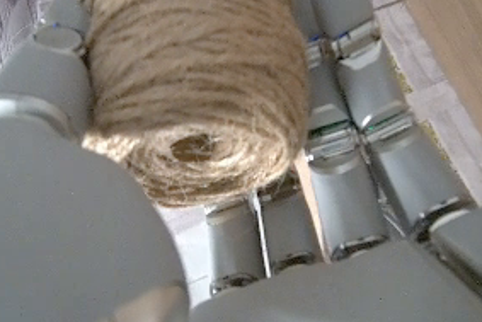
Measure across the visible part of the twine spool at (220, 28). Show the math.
Real size ≈ 5.3 cm
Edge pixels: (87, 36), (296, 25)
Size in the image = √((296 - 87)² + (36 - 25)²) = 209 px
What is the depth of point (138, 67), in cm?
8.8
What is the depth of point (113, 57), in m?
0.091
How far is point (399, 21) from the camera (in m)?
0.583
